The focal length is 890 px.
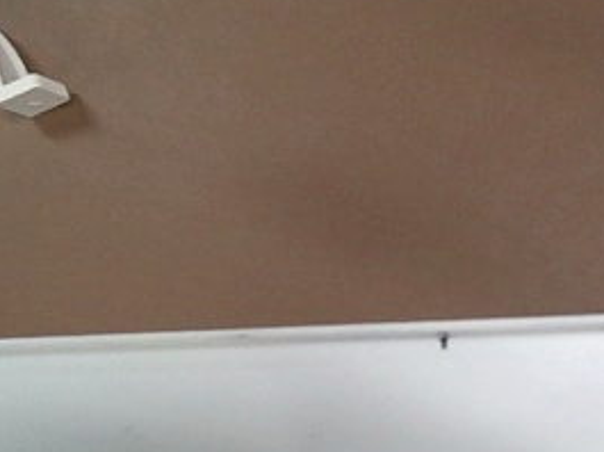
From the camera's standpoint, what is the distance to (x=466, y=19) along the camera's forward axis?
1.321 feet

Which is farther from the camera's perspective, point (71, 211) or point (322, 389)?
point (71, 211)

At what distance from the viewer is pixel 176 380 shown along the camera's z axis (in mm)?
167

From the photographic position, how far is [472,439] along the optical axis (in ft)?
0.492

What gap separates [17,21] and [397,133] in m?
0.202

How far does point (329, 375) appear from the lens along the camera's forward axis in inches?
6.28

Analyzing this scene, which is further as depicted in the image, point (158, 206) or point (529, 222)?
point (158, 206)

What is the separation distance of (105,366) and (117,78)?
0.296m

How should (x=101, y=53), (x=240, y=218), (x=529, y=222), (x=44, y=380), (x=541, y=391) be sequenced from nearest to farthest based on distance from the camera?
(x=541, y=391)
(x=44, y=380)
(x=529, y=222)
(x=240, y=218)
(x=101, y=53)

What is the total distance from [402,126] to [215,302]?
0.116m

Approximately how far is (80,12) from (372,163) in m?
0.167

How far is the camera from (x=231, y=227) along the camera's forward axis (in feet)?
1.362

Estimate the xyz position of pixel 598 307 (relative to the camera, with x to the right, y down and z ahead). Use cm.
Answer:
(12.5, 3.4, 36.0)

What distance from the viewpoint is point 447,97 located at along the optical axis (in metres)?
0.398

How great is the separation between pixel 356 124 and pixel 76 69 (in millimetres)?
143

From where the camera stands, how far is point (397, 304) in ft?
1.266

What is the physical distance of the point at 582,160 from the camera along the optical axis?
14.75 inches

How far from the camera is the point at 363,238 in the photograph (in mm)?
396

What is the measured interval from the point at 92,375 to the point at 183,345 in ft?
0.063

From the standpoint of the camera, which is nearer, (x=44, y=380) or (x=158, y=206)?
(x=44, y=380)

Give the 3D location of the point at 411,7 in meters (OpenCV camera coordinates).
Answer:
(0.051, -0.100, 0.411)

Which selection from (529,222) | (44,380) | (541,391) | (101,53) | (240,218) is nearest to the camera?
(541,391)

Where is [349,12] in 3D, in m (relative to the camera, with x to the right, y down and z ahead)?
(0.023, -0.098, 0.419)
